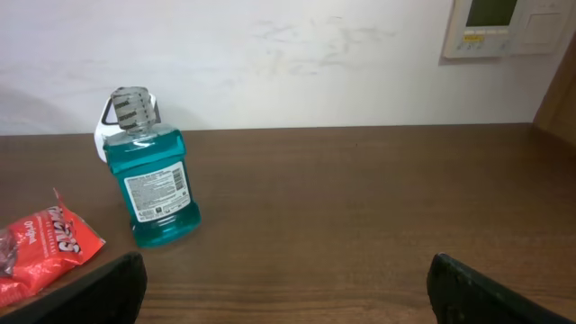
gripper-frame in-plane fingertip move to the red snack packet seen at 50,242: Left 0.242 meters and down 0.128 meters.
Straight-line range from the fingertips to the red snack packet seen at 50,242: 0.318 meters.
